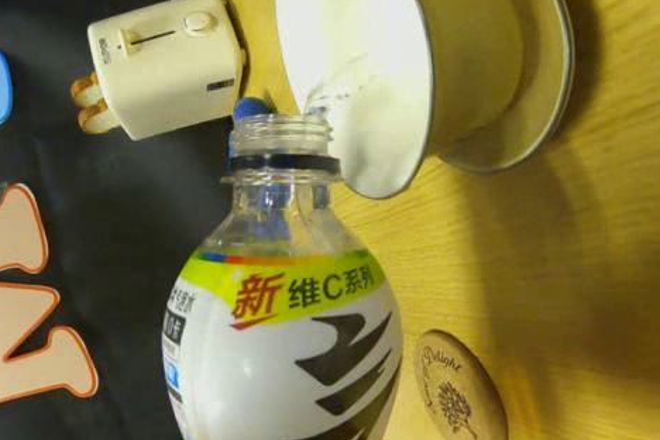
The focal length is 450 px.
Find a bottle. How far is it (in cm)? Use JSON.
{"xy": [279, 316], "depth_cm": 8.6}
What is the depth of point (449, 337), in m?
0.236
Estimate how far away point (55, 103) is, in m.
0.620
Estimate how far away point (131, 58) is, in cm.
38.2
